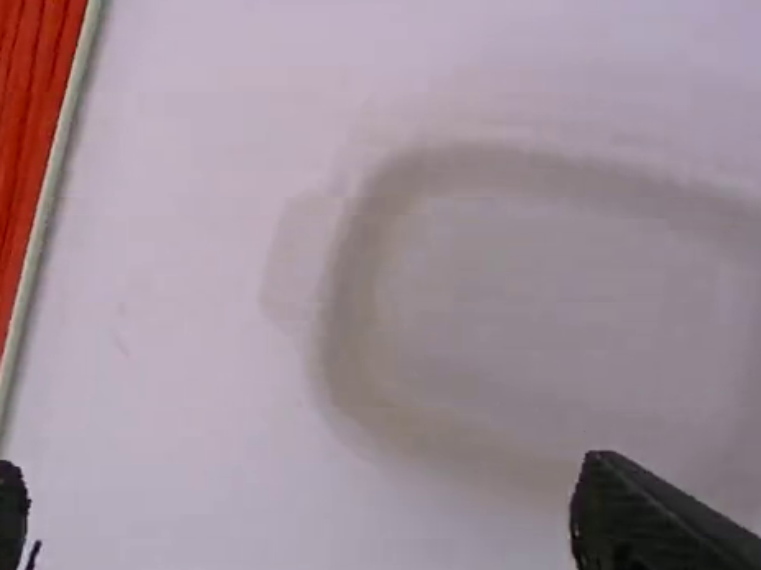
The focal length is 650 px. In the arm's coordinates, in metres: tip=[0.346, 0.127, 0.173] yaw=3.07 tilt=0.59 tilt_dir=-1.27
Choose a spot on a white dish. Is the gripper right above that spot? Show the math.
White dish: pixel (559, 314)
Spot straight below the gripper: (410, 374)
Offset right in the picture ~ 0.064 m
Offset up in the picture ~ 0.027 m
Picture right, in the arm's axes = (cos(yaw), sin(yaw)) = (cos(3.07), sin(3.07)) = (-0.997, 0.072)
Picture up, in the arm's axes = (-sin(yaw), cos(yaw)) = (-0.072, -0.997)
Move = offset right * picture right + offset up * picture up = 0.064 * (-0.997, 0.072) + 0.027 * (-0.072, -0.997) = (-0.066, -0.022) m
New position = tip + move = (0.346, 0.127) + (-0.066, -0.022) = (0.280, 0.105) m
Length of the move = sqrt((-0.066)**2 + (-0.022)**2) = 0.070 m
Lined up (within 0.02 m)? 0.070 >= 0.02, so no
